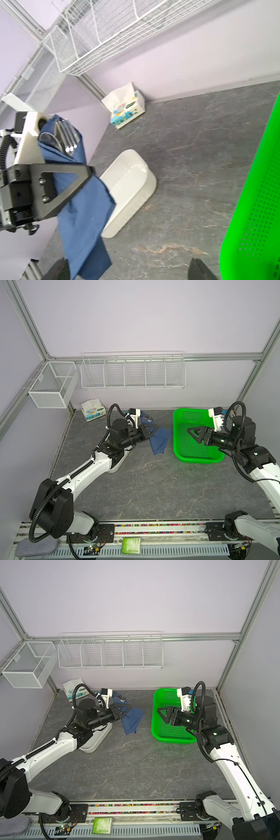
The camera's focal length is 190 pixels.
Relative to my gripper, is the utensils at pixel <68, 136> on the left or the right?
A: right B: left
B
In the wrist image, what vertical offset does the utensils at pixel <68, 136> have from the end effector's pointing axis?
5mm up
How much farther forward along the tool axis is the green perforated basket at pixel <244, 204> than the fingertips?
A: 162mm B: 574mm C: 86mm D: 305mm
A
Find the depth of the utensils at pixel <68, 136>.
A: 349mm B: 242mm
B
